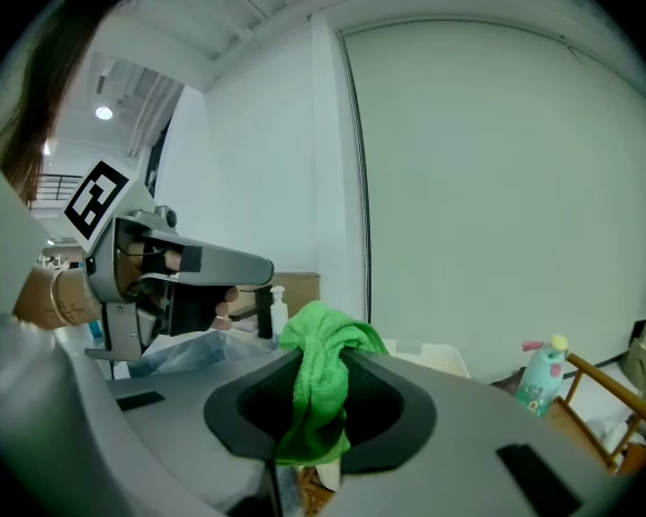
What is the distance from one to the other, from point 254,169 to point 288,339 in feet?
2.622

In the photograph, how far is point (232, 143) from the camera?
773 millimetres

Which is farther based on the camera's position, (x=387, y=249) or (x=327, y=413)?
(x=387, y=249)

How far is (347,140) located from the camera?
0.527 meters

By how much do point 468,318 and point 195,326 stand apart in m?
0.771

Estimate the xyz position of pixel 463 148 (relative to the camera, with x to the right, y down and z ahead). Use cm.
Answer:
(53.8, -42.9, 46.3)

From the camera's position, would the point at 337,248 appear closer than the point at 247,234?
Yes

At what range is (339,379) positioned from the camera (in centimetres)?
8.5

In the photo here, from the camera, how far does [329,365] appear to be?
90mm

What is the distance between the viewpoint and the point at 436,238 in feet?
1.762

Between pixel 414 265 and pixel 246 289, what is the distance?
1.899 ft

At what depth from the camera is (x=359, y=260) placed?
1.962 feet

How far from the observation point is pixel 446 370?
333 millimetres

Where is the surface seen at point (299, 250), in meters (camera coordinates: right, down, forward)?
(-0.082, -0.027, 0.580)

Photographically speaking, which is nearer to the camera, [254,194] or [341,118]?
[341,118]

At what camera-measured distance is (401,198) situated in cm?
58.5

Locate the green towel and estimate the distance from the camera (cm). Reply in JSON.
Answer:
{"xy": [324, 366], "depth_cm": 8.8}

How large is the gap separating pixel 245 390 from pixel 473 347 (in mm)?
800
